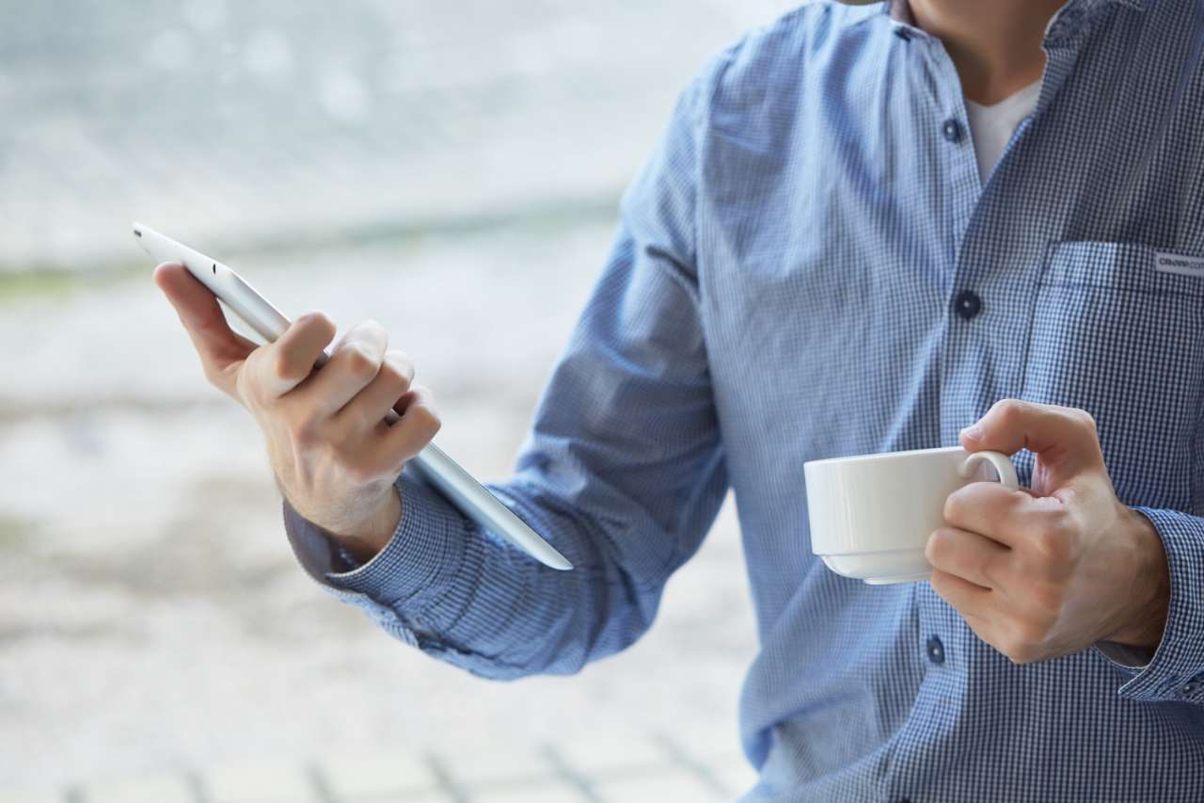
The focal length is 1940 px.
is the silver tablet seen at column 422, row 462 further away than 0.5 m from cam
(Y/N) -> Y
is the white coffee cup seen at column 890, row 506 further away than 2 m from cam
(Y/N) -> N
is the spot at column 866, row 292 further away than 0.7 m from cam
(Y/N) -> Y
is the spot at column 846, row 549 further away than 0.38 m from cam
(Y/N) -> Y
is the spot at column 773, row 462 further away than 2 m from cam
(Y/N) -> N
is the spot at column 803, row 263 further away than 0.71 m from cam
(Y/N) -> Y
